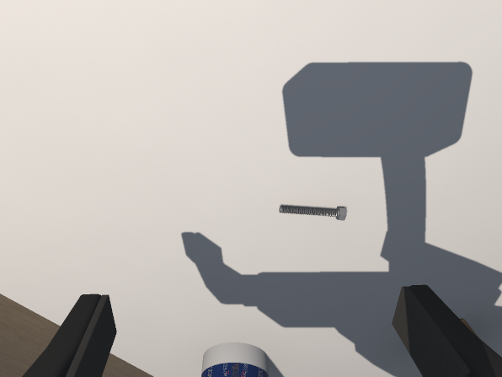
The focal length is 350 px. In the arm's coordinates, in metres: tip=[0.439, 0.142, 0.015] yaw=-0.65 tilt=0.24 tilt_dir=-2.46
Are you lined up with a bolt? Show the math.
Bolt: pixel (316, 211)
Spot straight below the gripper: (252, 184)
Gap right in the image ≈ 0.032 m
Gap up in the image ≈ -0.012 m
Image right, in the arm's axes = (cos(yaw), sin(yaw)) = (cos(-0.65), sin(-0.65)) = (0.796, -0.605)
Image up, in the arm's axes = (-sin(yaw), cos(yaw)) = (0.605, 0.796)
Move = gap right × image right + gap up × image up = 0.032 × (0.796, -0.605) + (-0.012) × (0.605, 0.796) = (0.018, -0.029) m
Target = tip + move = (0.439, 0.142) + (0.018, -0.029) = (0.457, 0.113) m
Distance to move = √(0.018² + (-0.029)²) = 0.034 m
Lined up (within 0.02 m)? 0.034 ≥ 0.02, so no
